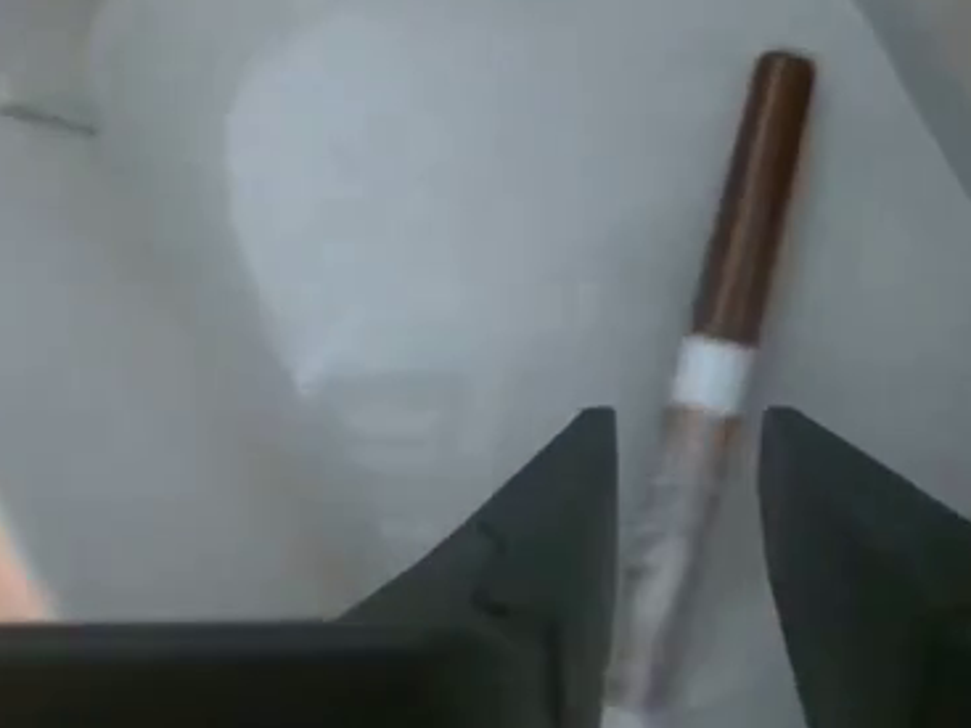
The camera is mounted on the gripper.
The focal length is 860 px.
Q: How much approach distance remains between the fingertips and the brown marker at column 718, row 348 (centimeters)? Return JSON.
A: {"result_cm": 2.5}
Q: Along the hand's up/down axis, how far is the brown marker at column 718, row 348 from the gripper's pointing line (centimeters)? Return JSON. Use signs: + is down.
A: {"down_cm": -0.3}
